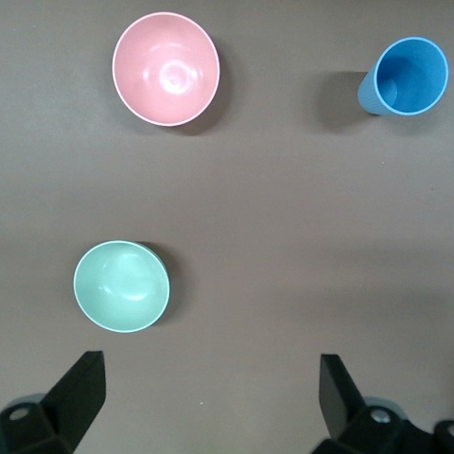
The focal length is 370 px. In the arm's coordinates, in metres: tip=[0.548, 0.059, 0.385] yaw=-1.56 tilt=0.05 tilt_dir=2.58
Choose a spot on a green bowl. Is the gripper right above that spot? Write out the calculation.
Green bowl: at (120, 279)
Spot straight below the gripper: (236, 228)
Gap right in the image ≈ -0.180 m
Gap up in the image ≈ -0.079 m
Image right, in the arm's axes = (cos(yaw), sin(yaw)) = (cos(-1.56), sin(-1.56)) = (0.011, -1.000)
Image up, in the arm's axes = (-sin(yaw), cos(yaw)) = (1.000, 0.011)
Move = gap right × image right + gap up × image up = -0.180 × (0.011, -1.000) + (-0.079) × (1.000, 0.011) = (-0.081, 0.179) m
Goal = tip + move = (0.548, 0.059) + (-0.081, 0.179) = (0.467, 0.238) m
Length of the move = √((-0.081)² + 0.179²) = 0.196 m
Lined up (within 0.02 m)? 0.196 ≥ 0.02, so no
